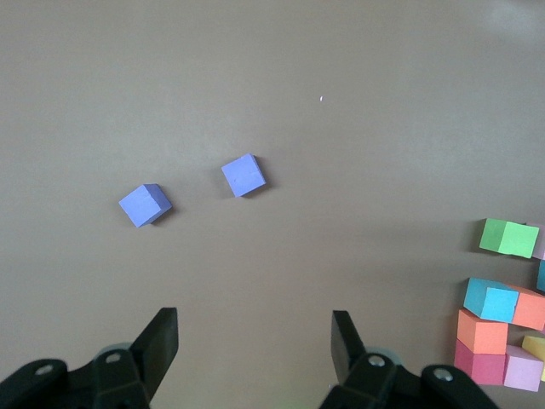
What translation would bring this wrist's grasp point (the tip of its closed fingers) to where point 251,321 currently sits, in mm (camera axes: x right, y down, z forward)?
(-39, 173, 520)

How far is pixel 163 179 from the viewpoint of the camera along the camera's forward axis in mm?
663

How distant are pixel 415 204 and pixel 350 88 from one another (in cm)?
26.0

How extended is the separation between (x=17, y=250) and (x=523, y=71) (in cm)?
107.4

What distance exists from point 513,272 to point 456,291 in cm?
11.9

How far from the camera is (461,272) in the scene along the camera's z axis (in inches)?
26.08

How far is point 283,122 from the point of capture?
646 millimetres

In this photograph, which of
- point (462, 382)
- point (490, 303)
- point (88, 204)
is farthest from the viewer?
point (88, 204)

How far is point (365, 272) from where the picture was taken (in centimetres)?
66.8

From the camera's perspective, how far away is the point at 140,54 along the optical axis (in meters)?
0.643

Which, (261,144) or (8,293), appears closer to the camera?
(261,144)

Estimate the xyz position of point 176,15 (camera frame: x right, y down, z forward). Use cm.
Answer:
(-19.1, -37.3, 63.4)

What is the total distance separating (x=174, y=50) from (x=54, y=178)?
13.97 inches

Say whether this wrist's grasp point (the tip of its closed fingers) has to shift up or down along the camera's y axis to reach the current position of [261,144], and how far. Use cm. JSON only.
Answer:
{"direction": "up", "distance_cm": 18.8}

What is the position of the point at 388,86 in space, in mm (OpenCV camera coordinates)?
(219, -235, 634)

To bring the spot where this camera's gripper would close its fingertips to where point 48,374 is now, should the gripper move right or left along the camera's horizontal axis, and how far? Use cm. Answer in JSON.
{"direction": "left", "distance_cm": 5.8}

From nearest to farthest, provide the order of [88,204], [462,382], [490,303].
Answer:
[462,382], [490,303], [88,204]

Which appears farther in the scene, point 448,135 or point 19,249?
point 19,249

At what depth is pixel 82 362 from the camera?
70.4 centimetres

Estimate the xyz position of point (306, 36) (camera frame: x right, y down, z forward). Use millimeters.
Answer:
(59, -330, 630)

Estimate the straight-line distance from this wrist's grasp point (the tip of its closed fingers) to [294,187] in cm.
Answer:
50.5

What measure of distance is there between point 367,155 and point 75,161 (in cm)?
58.7

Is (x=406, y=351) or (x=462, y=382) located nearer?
(x=462, y=382)

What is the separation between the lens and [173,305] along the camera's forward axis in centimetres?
68.7

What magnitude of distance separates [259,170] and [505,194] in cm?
48.8

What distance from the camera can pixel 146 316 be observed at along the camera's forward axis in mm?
691

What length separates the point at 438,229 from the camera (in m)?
0.656
